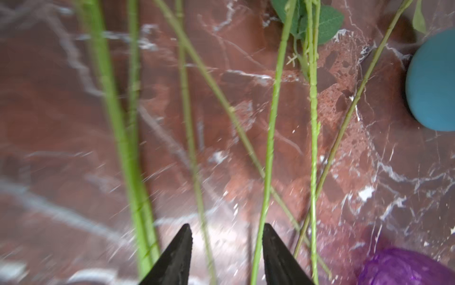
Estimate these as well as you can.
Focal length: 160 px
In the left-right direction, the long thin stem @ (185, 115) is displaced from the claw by 3.4 centimetres left.
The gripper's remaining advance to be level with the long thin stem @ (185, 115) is 7.3 centimetres.
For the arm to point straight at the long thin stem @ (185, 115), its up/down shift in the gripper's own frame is 4.5 centimetres up.
